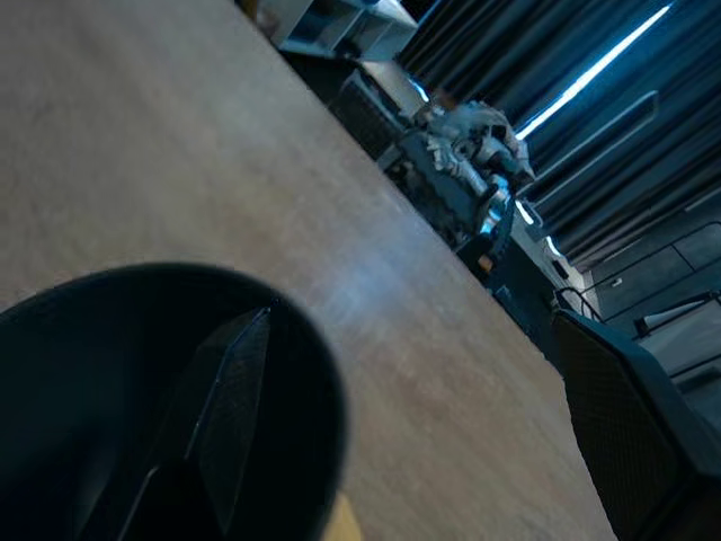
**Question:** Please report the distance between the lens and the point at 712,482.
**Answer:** 6.3 cm

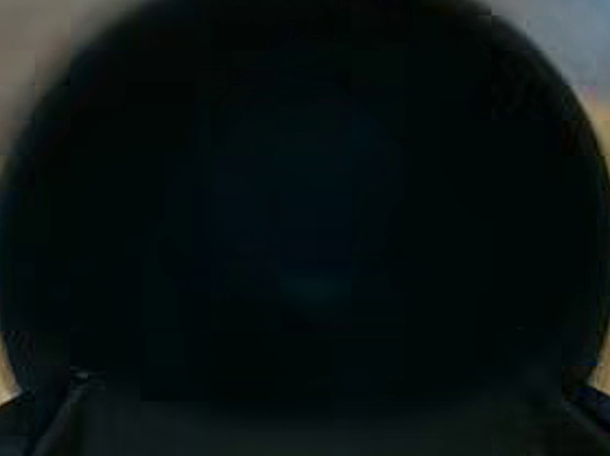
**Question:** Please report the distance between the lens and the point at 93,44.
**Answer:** 13.9 cm

